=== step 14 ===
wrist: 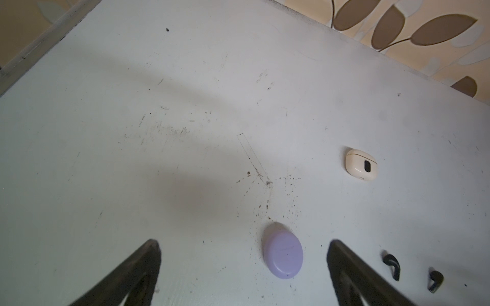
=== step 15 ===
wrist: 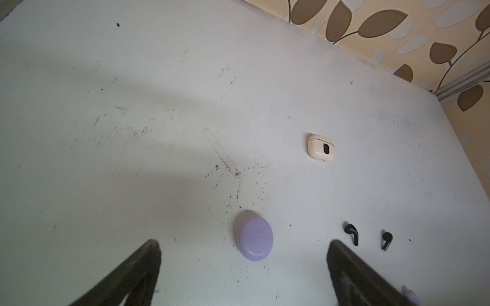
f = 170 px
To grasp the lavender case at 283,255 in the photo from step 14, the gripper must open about 48 millimetres.
